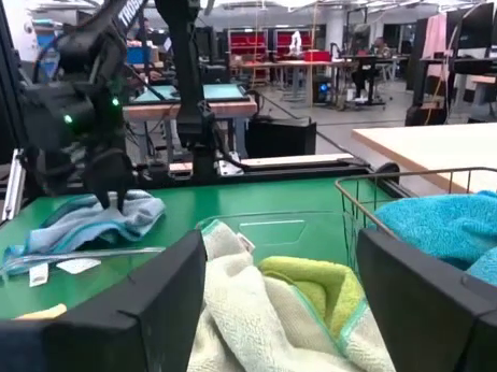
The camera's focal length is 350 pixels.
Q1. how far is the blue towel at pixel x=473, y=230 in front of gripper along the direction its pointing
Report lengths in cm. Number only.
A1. 17.8

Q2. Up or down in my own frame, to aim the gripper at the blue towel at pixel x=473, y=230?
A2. down

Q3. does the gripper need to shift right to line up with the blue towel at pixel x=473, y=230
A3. yes

